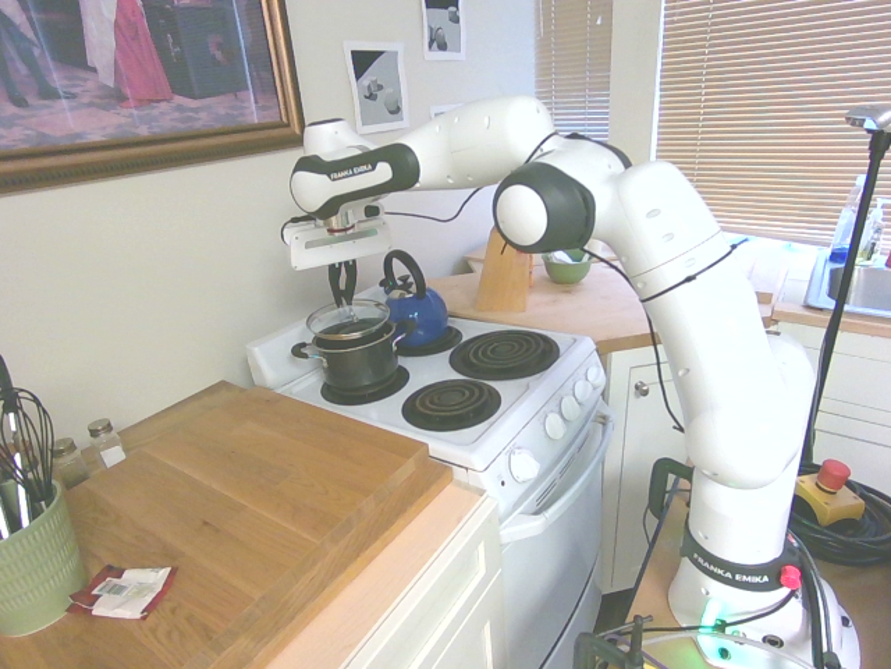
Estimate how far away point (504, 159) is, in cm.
68.5
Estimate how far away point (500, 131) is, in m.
0.670
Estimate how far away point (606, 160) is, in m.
0.664
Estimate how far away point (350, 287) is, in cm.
110.4
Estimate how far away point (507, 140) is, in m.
0.668
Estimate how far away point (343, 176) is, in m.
0.802
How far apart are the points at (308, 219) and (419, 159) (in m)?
0.340
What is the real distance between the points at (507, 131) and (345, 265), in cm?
50.3
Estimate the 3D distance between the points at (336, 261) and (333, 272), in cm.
2.5
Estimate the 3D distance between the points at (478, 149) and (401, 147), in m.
0.113
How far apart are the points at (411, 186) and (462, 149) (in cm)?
9.5
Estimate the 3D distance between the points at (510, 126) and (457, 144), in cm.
7.8
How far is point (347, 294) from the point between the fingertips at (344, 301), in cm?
2.2
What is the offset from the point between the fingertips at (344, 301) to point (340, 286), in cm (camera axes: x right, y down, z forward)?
-0.2, -2.8, -3.2
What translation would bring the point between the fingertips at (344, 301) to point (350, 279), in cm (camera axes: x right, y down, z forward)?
1.6, -4.2, -2.9
